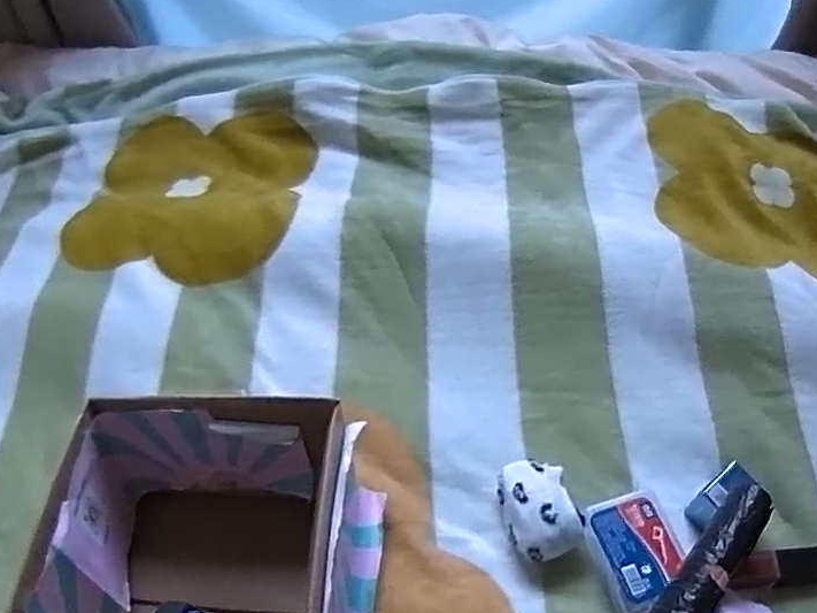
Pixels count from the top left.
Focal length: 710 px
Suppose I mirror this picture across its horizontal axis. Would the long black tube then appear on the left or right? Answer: right
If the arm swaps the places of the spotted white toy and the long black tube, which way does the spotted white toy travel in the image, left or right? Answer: right
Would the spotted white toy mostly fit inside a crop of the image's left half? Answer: no
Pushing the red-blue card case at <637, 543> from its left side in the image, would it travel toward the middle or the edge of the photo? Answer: the edge
